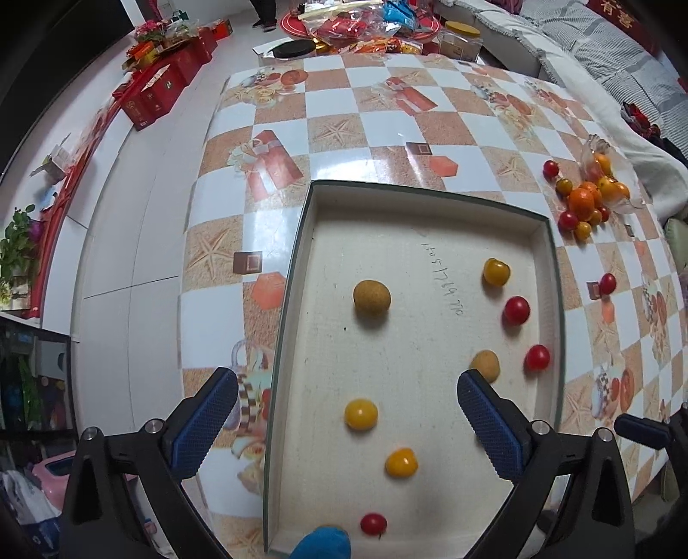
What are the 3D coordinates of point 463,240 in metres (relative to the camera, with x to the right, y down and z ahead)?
(0.100, -0.045, 0.208)

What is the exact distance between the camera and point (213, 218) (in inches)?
8.69

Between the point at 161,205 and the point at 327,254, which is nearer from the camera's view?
the point at 327,254

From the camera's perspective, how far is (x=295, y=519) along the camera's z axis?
152mm

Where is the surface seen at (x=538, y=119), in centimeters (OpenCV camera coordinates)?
(29.9, -27.1, 26.4)

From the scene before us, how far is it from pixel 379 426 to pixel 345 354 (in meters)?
0.058

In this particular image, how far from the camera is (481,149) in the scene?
0.794ft

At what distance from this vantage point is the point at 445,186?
0.228 m

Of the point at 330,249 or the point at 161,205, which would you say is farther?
the point at 161,205

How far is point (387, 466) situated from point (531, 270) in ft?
0.673

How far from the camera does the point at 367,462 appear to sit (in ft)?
0.540

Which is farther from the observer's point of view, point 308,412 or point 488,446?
point 308,412

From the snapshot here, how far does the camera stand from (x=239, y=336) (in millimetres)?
193

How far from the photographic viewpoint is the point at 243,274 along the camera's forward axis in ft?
0.676

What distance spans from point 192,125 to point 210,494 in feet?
5.310

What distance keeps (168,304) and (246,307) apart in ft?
2.724

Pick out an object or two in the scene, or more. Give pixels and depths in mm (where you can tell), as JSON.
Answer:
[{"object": "jar", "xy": [460, 41]}, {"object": "shallow white box", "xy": [303, 275], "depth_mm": 199}]

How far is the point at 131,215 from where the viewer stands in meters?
0.926
